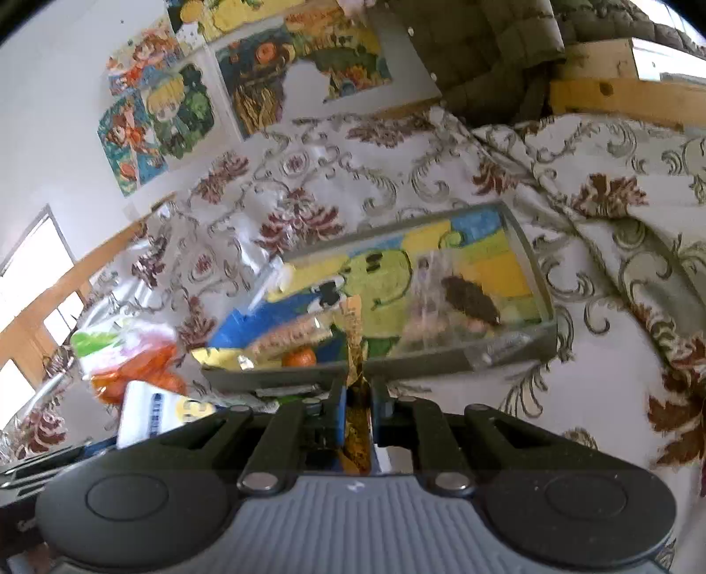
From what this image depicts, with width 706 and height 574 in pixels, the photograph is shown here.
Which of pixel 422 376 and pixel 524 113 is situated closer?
pixel 422 376

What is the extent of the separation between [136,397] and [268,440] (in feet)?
0.39

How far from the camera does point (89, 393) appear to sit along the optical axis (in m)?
0.31

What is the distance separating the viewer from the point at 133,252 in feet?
2.12

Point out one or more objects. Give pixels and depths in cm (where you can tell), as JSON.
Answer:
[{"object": "patterned cloth", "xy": [596, 309], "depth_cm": 22.1}, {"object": "tray", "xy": [507, 276], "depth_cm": 30.8}, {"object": "dark-filled clear packet", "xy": [468, 300]}, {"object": "gold foil packet", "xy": [355, 336]}]

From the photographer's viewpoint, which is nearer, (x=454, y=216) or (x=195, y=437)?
(x=195, y=437)

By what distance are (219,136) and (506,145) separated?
35.31 inches

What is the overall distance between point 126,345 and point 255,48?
3.498 ft

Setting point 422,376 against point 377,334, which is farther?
point 377,334

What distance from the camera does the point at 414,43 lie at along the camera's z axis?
2.012 feet

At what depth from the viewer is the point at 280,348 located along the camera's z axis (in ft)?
0.92

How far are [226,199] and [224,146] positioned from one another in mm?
487

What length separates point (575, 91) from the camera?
37.0 centimetres

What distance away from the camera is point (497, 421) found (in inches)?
3.08

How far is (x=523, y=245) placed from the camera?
29.9 cm

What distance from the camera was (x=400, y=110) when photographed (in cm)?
87.9

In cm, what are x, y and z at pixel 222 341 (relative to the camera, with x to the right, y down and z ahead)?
(-15.8, 4.1, 36.1)

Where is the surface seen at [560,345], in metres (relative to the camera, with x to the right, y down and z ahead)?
(0.162, 0.031, 0.223)
